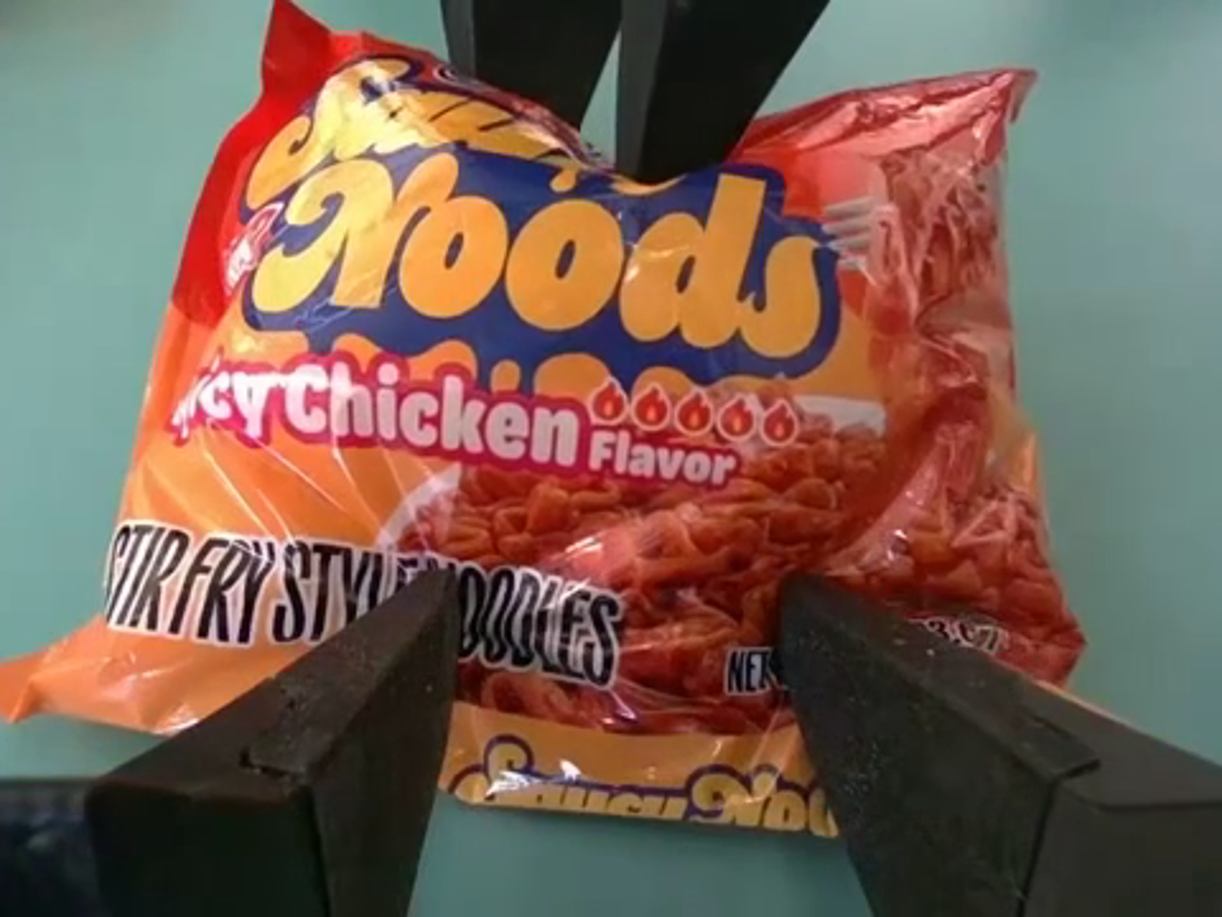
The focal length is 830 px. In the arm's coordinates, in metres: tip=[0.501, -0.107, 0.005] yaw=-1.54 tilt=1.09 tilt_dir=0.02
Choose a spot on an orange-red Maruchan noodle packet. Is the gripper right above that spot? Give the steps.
Orange-red Maruchan noodle packet: pixel (591, 436)
Where the gripper would land: (622, 610)
Offset right in the picture: about -0.005 m
Offset up in the picture: about 0.010 m
Picture right, in the arm's axes = (cos(yaw), sin(yaw)) = (cos(-1.54), sin(-1.54)) = (0.031, -1.000)
Picture up, in the arm's axes = (-sin(yaw), cos(yaw)) = (1.000, 0.031)
Move = offset right * picture right + offset up * picture up = -0.005 * (0.031, -1.000) + 0.010 * (1.000, 0.031) = (0.010, 0.005) m
New position = tip + move = (0.501, -0.107) + (0.010, 0.005) = (0.511, -0.102) m
Distance to move = sqrt(0.010^2 + 0.005^2) = 0.011 m
Lined up (within 0.02 m)? 0.011 < 0.02, so yes
